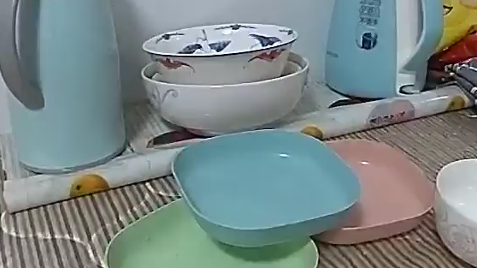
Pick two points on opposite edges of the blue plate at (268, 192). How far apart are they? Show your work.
Physical span ≈ 14.6 cm
Opposite edges: (183, 199), (358, 176)
Span in pixels = √((358 − 183)² + (199 − 176)²) = 177 px
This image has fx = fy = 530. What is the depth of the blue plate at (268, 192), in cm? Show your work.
Distance = focal length × physical span ÷ span in pixels = 530 × 14.6 ÷ 177 = 43.7 cm
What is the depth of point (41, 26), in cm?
43.4
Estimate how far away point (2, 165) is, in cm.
51.7
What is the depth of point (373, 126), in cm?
63.8
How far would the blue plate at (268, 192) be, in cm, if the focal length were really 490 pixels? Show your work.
Distance = focal length × physical span ÷ span in pixels = 490 × 14.6 ÷ 177 = 40.4 cm
